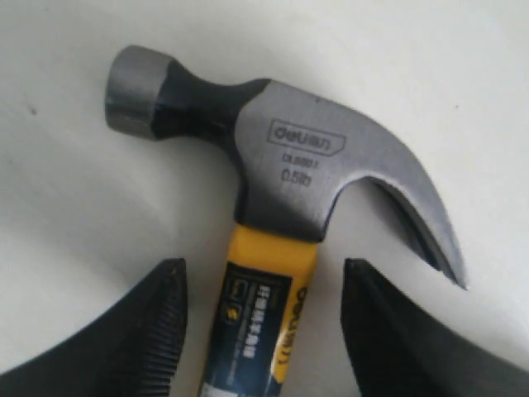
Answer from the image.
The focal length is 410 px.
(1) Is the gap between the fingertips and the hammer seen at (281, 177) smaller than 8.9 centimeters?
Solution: Yes.
